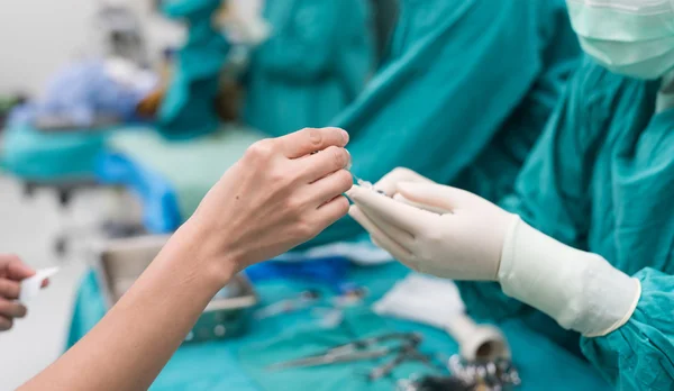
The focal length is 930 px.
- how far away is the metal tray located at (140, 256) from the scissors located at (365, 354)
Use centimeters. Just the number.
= 32.6
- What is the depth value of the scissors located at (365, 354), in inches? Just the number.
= 38.6
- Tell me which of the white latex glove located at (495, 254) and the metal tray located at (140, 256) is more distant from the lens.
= metal tray
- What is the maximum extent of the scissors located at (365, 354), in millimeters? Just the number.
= 161
